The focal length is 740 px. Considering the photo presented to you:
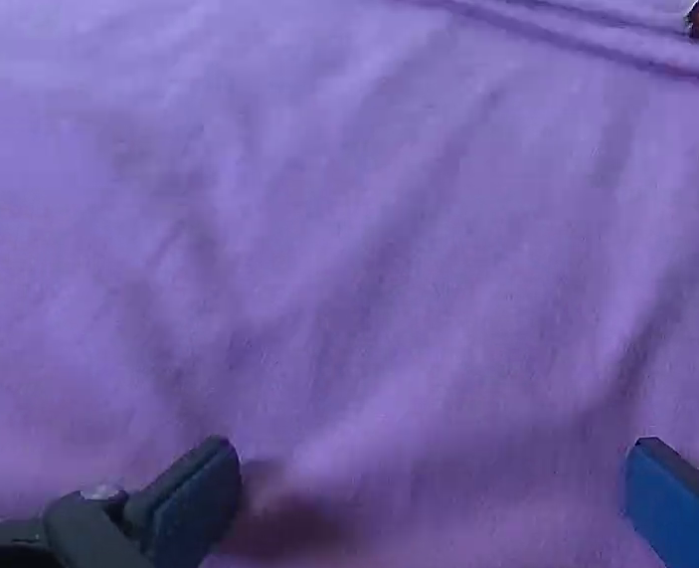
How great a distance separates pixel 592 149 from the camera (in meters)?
0.23

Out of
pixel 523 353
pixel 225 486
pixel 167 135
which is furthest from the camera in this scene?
pixel 167 135

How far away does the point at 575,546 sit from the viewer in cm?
13.5

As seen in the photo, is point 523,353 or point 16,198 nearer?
point 523,353

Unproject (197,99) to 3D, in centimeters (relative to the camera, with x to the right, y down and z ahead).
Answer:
(-5.7, -6.8, 26.7)

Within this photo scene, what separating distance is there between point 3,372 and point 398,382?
100mm

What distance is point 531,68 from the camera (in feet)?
0.91

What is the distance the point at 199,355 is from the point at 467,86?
150 mm

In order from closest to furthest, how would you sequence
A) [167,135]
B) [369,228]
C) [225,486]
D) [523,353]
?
[225,486], [523,353], [369,228], [167,135]

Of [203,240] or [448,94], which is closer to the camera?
[203,240]

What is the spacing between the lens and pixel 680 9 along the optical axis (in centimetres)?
31.7

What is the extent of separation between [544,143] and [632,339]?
0.292ft

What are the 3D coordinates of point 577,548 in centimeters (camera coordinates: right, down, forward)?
(4.4, 5.2, 13.4)

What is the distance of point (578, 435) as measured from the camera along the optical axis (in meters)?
0.15

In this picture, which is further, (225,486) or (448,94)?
(448,94)

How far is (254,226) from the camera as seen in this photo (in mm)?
212

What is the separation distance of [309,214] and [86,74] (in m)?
0.14

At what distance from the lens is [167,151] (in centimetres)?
24.3

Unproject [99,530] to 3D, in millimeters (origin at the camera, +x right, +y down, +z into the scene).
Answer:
(-32, 30, 85)

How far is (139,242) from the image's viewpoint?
20.9 cm

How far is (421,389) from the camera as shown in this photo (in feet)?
0.54

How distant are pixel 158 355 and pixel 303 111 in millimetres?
116

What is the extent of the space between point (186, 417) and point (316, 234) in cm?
6.9
